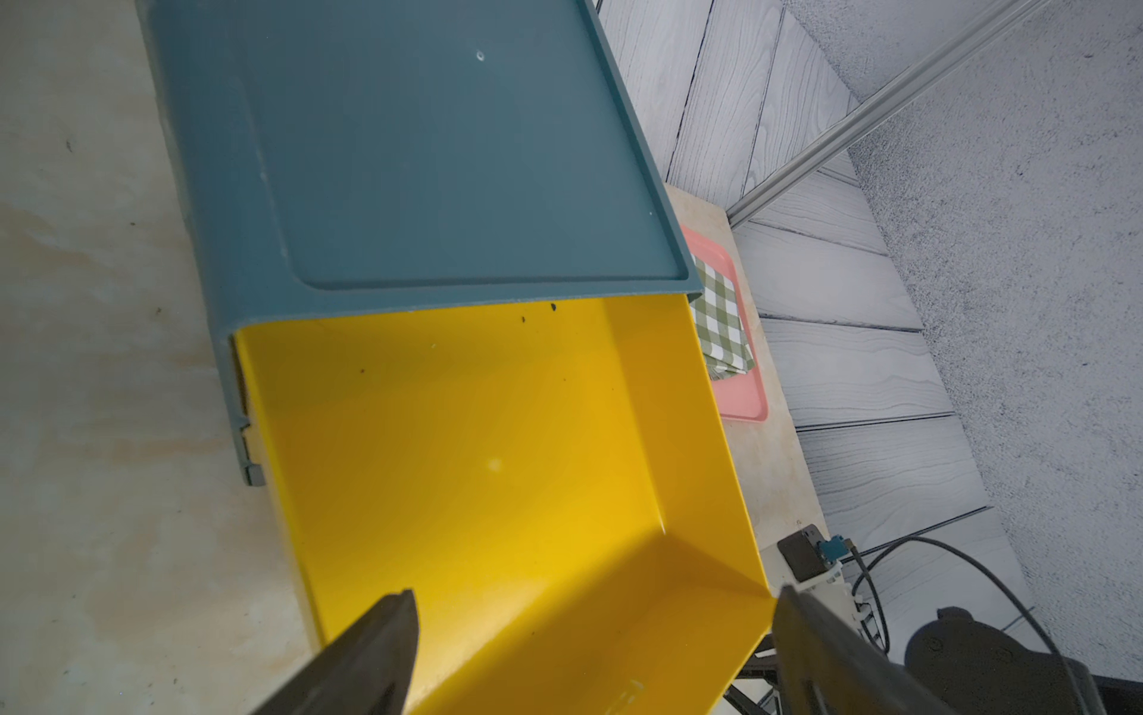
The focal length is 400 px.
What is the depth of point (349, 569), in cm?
14.5
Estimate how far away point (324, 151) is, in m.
0.11
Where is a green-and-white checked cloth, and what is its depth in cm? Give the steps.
Location: (724, 341)
Edge pixels: (702, 261), (733, 375)
Span in pixels = √((733 - 702)² + (375 - 261)²) = 118 px
Physical span ≈ 17.6 cm
Depth = focal length · physical span / span in pixels = 400 · 17.6 / 118 = 59.7 cm
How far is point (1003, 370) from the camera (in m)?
0.56
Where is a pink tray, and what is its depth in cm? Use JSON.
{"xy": [740, 393], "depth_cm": 62.4}
